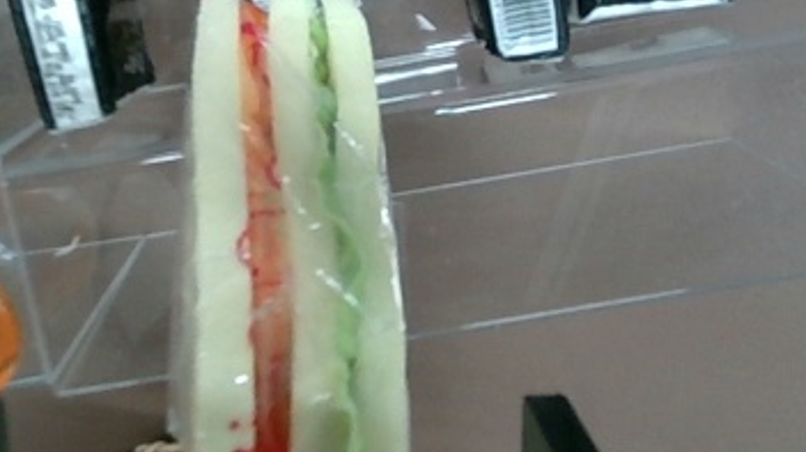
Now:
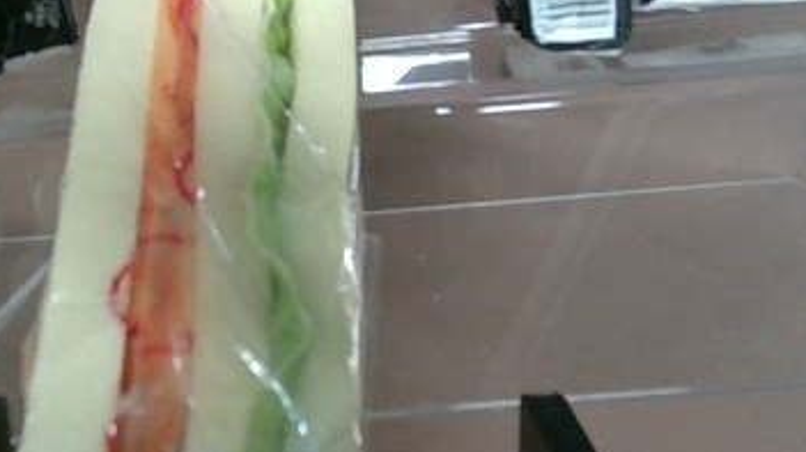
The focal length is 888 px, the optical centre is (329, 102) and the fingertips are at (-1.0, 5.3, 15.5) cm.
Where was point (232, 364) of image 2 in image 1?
[319, 286]
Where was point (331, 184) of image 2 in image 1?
[369, 169]
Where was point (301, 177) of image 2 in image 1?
[348, 165]
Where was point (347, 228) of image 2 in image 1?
[382, 196]
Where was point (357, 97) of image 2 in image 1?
[379, 107]
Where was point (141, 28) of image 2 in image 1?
[229, 75]
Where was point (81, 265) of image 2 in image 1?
[216, 233]
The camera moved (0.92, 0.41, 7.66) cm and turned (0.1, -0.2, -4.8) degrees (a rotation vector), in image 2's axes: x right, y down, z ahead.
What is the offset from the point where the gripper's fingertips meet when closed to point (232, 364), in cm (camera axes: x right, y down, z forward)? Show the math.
Match in image 1: (319, 286)
Lens distortion: small
With the camera's turn undone = (319, 286) rotated by (-0.1, 0.2, 4.8) degrees = (307, 286)
Disparity in y = 286 − 364 = -78 px
Pixels from centre = 286 − 102 = 184 px
Depth = (focal length × move down − pixels from centre × move ahead) ÷ disparity = (888 × 0.41 − 184 × 7.66) ÷ (-78) = (364.08 − 1409.44) ÷ (-78) = -1045.36 ÷ (-78) = 13.4 cm
Right of the camera = (x − centre x) × depth ÷ focal length = (232 − 329) × 13.4 ÷ 888 = -1.5 cm
Down from the camera = (y − centre y) × depth ÷ focal length = (364 − 102) × 13.4 ÷ 888 = 4.0 cm
Offset = (right, down, depth) − fingertips = (-1.5, 4.0, 13.4) − (-1.0, 5.3, 15.5) = (-0.5, -1.3, -2.1) cm
Is that point where the fingertips would close? maybe
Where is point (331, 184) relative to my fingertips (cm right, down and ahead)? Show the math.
Match in image 1: (369, 169)
Lens distortion: small
With the camera's turn undone = (369, 169) rotated by (-0.1, 0.2, 4.8) degrees = (366, 174)
Disparity in x = 366 − 331 = 35 px
Pixels from centre = 366 − 329 = 37 px
Depth = (focal length × move right − pixels from centre × move ahead) ÷ disparity = (888 × 0.92 − 37 × 7.66) ÷ 35 = (816.96 − 283.42) ÷ 35 = 533.54 ÷ 35 = 15.2 cm
Right of the camera = (x − centre x) × depth ÷ focal length = (331 − 329) × 15.2 ÷ 888 = 0.0 cm
Down from the camera = (y − centre y) × depth ÷ focal length = (184 − 102) × 15.2 ÷ 888 = 1.4 cm
Offset = (right, down, depth) − fingertips = (0.0, 1.4, 15.2) − (-1.0, 5.3, 15.5) = (1.0, -3.9, -0.3) cm
Is that point where the fingertips would close? no
